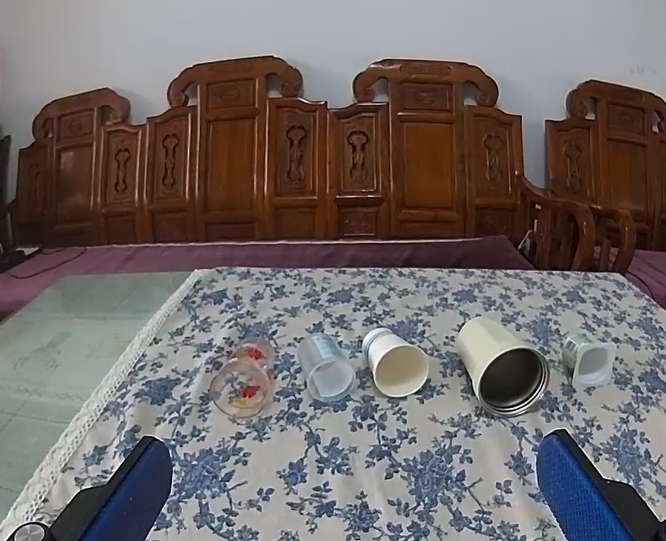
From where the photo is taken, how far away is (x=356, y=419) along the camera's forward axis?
50.7cm

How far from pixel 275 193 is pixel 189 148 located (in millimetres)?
387

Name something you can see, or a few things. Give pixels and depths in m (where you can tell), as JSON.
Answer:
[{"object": "carved wooden sofa", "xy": [356, 191], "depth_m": 1.605}, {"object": "cream steel-lined tumbler", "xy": [501, 366], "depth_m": 0.519}, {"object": "white paper cup", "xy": [395, 361], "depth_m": 0.538}, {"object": "small square white cup", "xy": [589, 361], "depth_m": 0.534}, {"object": "blue-flowered tablecloth", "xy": [356, 518], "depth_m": 0.366}, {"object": "clear plastic cup", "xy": [326, 366]}]

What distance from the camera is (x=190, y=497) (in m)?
0.385

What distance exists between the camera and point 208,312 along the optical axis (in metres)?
0.794

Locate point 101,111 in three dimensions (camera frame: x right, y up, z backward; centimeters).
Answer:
(-96.3, 67.8, -164.1)

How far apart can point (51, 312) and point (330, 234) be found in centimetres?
101.3

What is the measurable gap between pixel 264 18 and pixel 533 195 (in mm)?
1175

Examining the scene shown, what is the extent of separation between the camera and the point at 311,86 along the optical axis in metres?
1.607

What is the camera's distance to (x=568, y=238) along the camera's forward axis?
1.121m

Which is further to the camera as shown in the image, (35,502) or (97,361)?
(97,361)

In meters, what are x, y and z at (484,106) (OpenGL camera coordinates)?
(0.545, 0.612, -1.529)

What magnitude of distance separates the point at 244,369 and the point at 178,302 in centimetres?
37.5

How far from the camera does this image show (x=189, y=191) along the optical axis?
5.420ft

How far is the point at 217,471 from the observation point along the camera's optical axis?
426 millimetres

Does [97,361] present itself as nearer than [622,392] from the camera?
No

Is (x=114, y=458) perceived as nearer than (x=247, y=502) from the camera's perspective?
No

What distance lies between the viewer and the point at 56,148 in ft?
5.512
